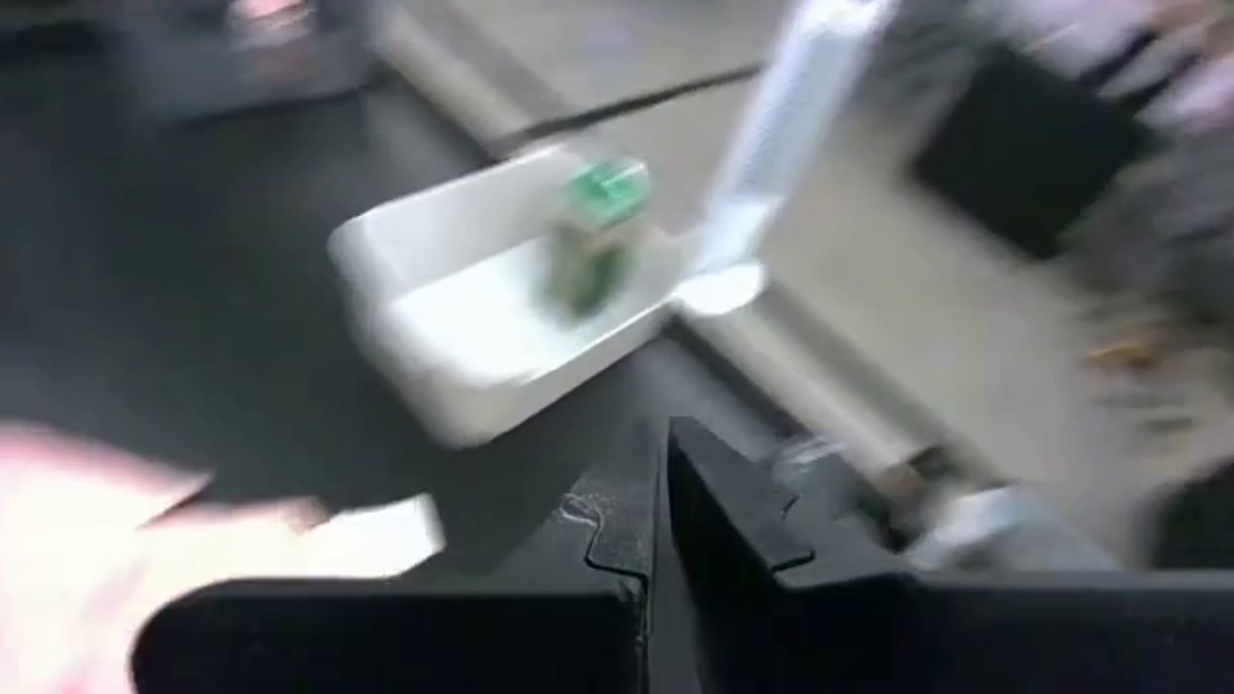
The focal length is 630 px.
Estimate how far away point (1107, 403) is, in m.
1.94
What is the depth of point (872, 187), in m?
2.40
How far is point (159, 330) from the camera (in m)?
0.37
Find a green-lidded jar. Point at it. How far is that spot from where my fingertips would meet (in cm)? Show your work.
Where the fingertips would meet: at (674, 447), depth ≈ 10.9 cm
Green-lidded jar: at (598, 232), depth ≈ 38.4 cm
Ahead = object depth - fingertip depth = 38.4 - 10.9 = 27.5 cm
Right of the fingertips ≈ -2.0 cm
Down from the fingertips ≈ -8.5 cm
Straight-line distance = √(ahead² + right² + down²) = √(27.5² + (-2.0)² + (-8.5)²) = 28.9 cm
